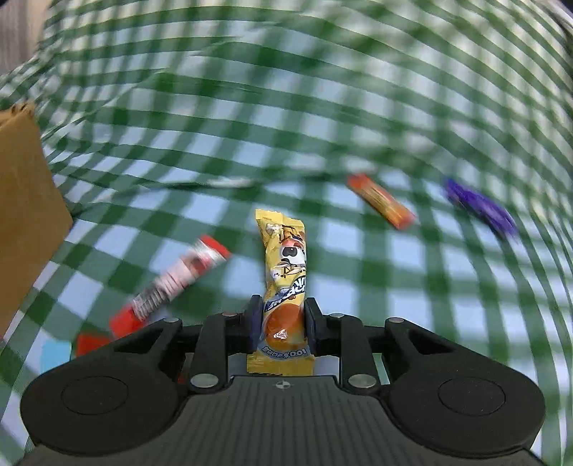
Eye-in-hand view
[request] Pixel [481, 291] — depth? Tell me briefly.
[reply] The range from the camera to pixel [481, 291] is 0.190 m.
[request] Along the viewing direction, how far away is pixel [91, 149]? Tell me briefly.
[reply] Looking through the camera, pixel [91, 149] is about 0.295 m away.
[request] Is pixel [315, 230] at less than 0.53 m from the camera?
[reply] yes
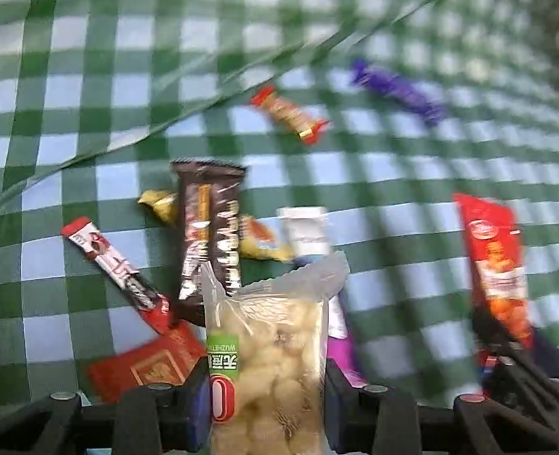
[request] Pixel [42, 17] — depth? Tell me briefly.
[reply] The range from the camera to pixel [42, 17] is 0.315 m.
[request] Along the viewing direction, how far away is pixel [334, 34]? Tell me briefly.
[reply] Looking through the camera, pixel [334, 34] is about 0.424 m away.
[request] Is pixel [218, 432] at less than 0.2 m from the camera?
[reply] yes
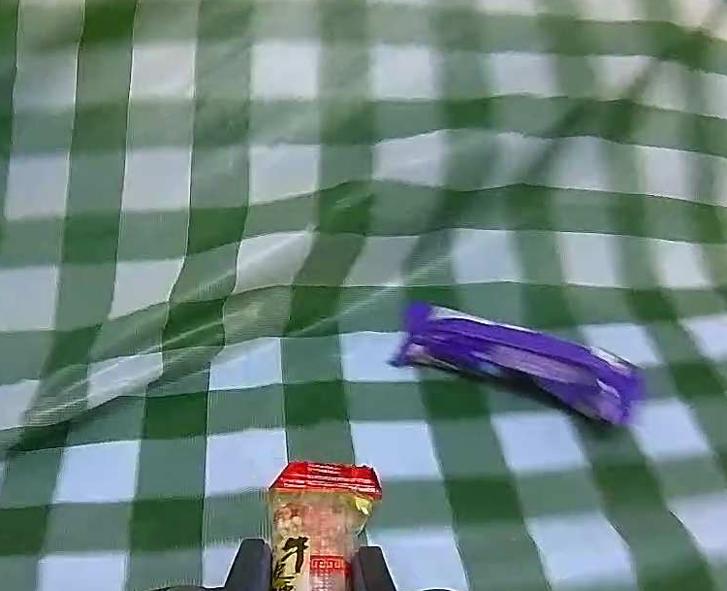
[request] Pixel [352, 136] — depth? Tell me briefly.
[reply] The range from the camera to pixel [352, 136] is 0.345 m.
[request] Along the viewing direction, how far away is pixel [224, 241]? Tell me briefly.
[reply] Looking through the camera, pixel [224, 241] is about 0.321 m away.
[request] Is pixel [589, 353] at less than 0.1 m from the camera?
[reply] no
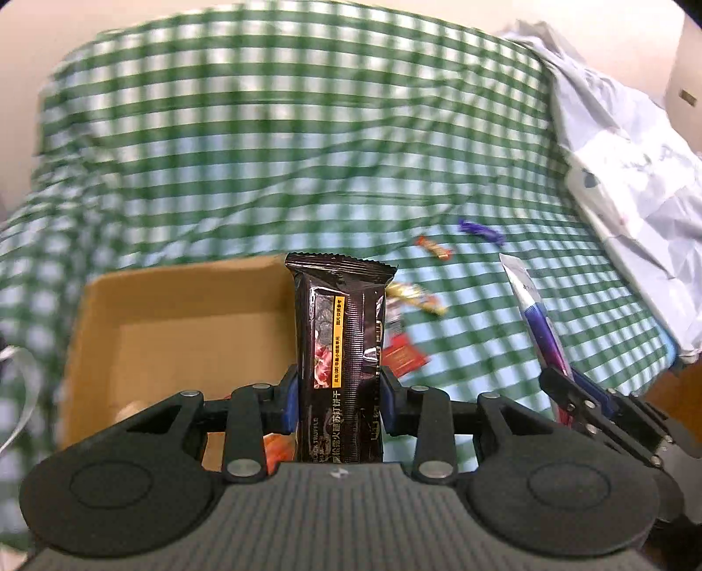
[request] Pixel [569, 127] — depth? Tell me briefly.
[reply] The range from the camera to pixel [569, 127] is 0.650 m.
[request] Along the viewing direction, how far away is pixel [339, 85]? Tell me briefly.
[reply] Looking through the camera, pixel [339, 85] is about 0.541 m away.
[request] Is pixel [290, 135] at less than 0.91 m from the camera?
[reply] yes
